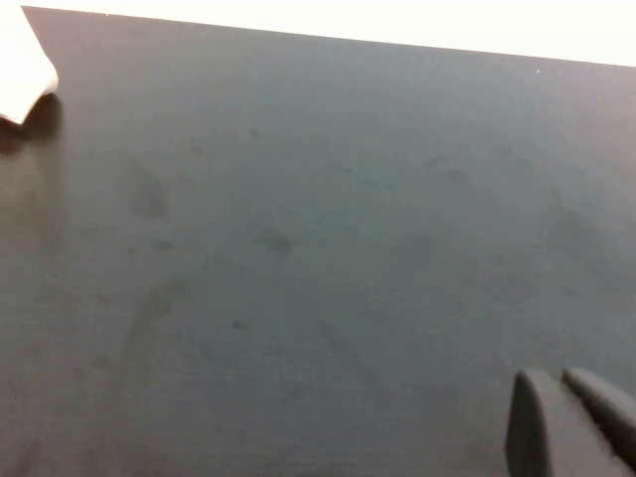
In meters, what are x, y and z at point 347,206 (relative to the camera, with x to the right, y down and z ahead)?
(0.019, -0.028, 0.368)

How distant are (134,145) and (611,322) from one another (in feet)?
0.98

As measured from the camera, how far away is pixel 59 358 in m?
0.26

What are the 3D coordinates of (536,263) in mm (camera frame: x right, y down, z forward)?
(130, 7, 357)

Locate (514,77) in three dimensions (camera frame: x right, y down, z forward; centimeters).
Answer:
(17.9, -15.8, 55.0)

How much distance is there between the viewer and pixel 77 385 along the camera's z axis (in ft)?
0.83

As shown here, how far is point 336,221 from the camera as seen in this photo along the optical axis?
1.165 feet

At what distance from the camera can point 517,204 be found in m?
0.40

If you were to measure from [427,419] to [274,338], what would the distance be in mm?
79

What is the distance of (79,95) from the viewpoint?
41.3 cm

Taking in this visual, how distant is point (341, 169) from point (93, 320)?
0.616 feet

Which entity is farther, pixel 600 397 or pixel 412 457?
pixel 412 457

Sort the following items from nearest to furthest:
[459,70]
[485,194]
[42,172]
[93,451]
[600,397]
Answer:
[600,397]
[93,451]
[42,172]
[485,194]
[459,70]

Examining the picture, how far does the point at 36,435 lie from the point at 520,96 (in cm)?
44.9

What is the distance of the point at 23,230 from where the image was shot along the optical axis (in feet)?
1.01

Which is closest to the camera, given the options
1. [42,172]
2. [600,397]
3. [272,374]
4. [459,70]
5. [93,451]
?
[600,397]

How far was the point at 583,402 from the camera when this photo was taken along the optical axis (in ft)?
0.33

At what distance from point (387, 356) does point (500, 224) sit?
139 mm

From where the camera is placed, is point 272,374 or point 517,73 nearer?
point 272,374

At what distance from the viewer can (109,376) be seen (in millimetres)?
257

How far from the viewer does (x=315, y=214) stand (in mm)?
357

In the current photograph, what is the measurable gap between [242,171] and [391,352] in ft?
0.51

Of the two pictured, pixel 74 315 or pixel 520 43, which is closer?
pixel 74 315
